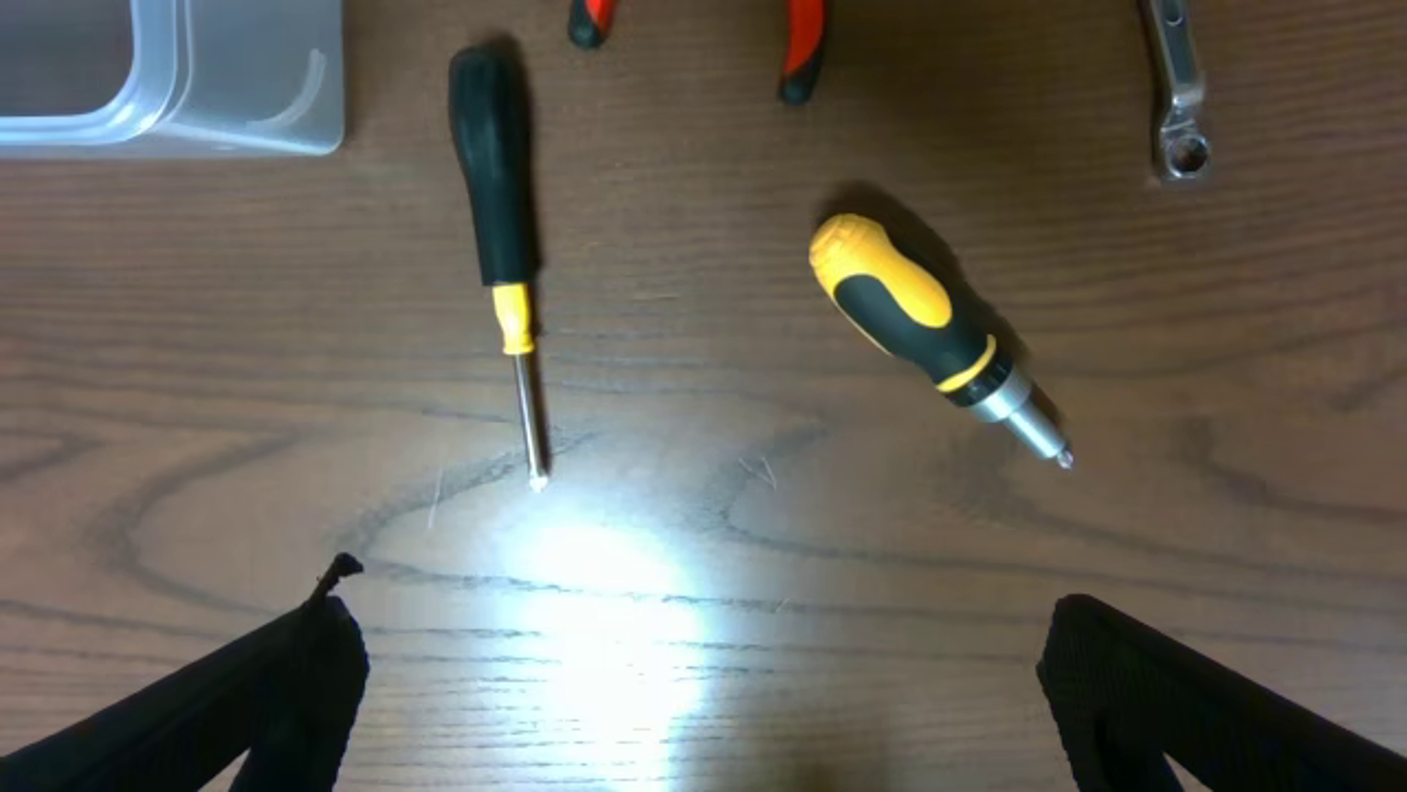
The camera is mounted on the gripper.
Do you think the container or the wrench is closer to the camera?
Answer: container
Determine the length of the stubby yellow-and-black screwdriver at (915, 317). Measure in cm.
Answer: 11.6
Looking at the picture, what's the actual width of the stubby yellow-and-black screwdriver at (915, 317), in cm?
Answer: 2.3
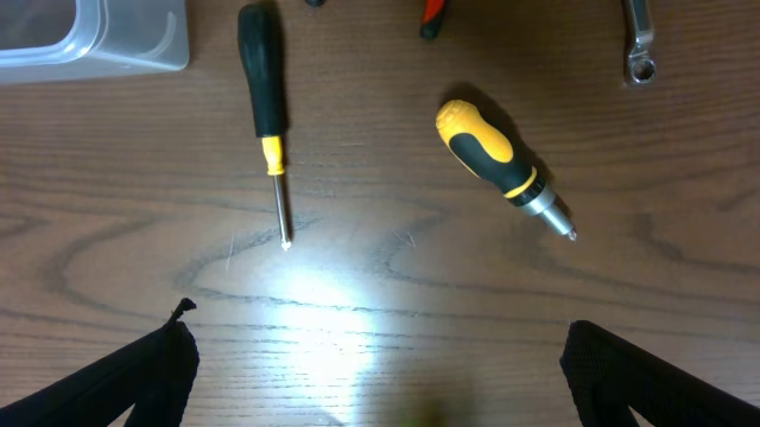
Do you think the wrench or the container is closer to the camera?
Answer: container
